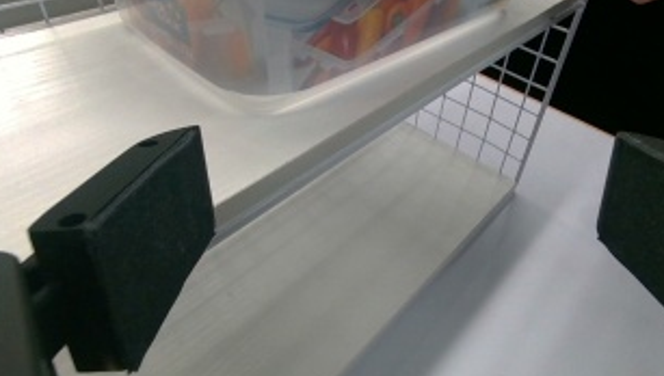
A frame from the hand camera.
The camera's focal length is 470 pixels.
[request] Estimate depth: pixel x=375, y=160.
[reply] 17.6 inches.
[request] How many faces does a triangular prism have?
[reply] Five faces
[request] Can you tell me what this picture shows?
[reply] A gripper's two dark fingers are in front of a pale two-level shelf with wire mesh at the side, and a clear plastic container holding colourful items sits on the upper level.
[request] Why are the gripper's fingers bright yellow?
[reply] They're actually black.
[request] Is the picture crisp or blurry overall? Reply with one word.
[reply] Blurry
